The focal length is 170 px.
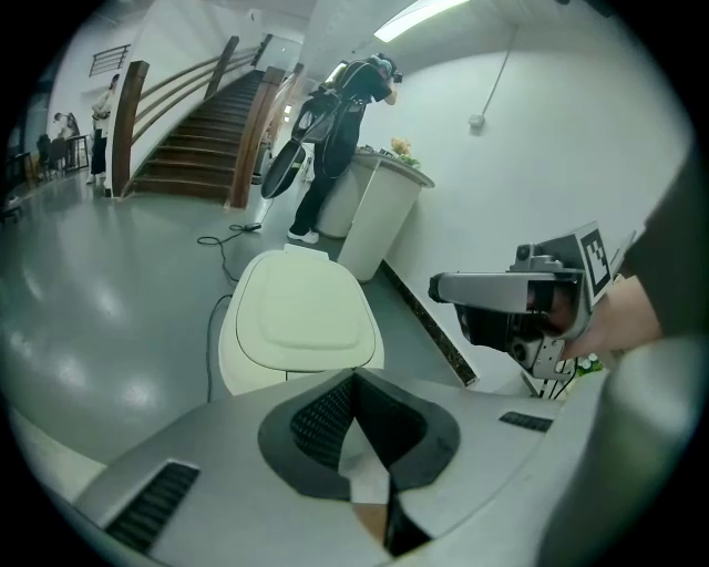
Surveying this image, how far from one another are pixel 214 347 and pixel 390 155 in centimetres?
135.8

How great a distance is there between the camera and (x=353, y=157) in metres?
1.033

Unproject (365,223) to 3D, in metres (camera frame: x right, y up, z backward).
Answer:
(0.068, 0.374, -0.993)

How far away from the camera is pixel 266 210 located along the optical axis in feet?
5.044

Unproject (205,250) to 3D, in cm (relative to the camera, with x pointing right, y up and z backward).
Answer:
(-87.3, 19.5, -78.8)

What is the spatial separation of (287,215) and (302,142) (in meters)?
0.899

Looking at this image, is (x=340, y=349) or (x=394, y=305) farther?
(x=394, y=305)

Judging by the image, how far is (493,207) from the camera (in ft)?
2.362

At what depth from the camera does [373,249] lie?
1.073 metres

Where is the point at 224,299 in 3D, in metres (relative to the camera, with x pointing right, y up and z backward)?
(-0.570, -0.069, -0.629)

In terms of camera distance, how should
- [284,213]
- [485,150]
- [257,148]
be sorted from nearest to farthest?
1. [485,150]
2. [257,148]
3. [284,213]

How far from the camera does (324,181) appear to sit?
40.66 inches

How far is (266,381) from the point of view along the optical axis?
0.135m

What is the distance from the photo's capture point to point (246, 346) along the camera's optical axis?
0.151m

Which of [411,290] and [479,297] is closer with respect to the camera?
[479,297]

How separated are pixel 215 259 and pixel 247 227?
44.6cm

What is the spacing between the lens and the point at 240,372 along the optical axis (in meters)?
0.132

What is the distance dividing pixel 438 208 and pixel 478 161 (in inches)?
16.31

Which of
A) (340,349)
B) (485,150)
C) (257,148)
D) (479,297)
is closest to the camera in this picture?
(479,297)

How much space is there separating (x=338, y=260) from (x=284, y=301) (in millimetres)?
969

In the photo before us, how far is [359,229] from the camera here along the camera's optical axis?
1.023 metres

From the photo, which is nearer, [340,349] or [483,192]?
[340,349]

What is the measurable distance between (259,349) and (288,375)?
41 mm
